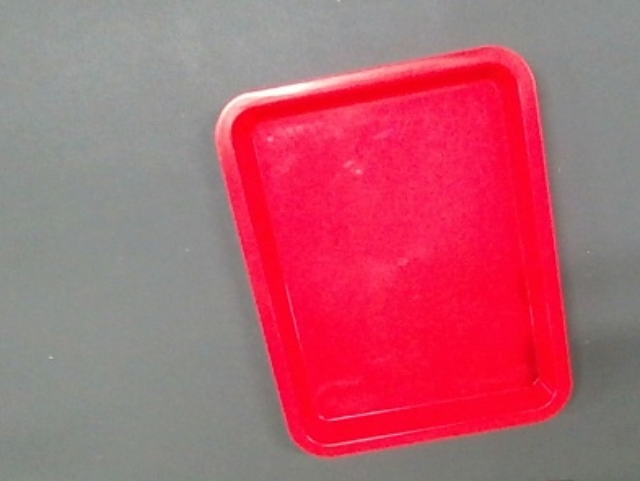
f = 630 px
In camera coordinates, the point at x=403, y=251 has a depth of 22.2 inches.
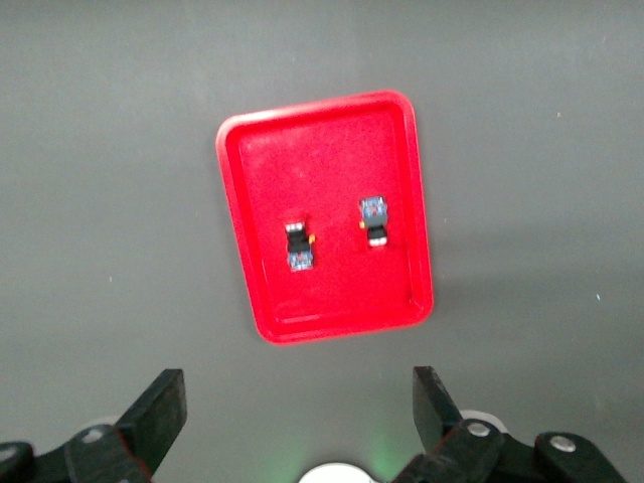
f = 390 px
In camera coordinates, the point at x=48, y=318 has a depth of 23.8 inches.
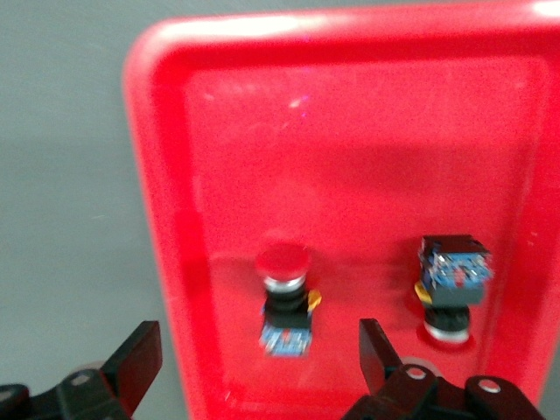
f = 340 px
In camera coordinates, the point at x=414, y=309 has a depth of 9.9 inches.
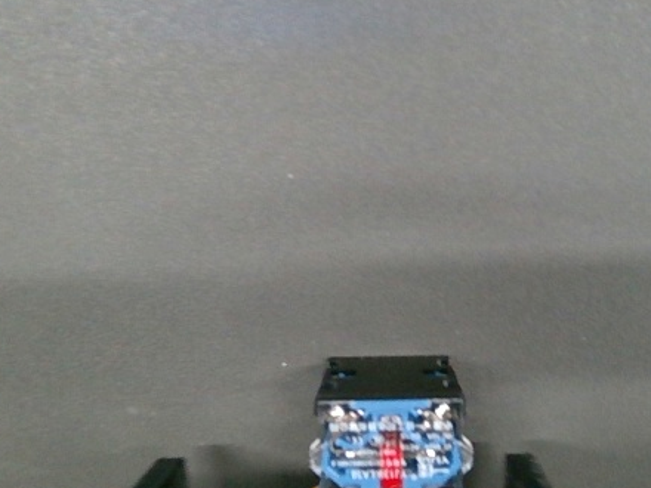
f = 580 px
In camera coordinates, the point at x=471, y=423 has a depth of 6.0 inches.
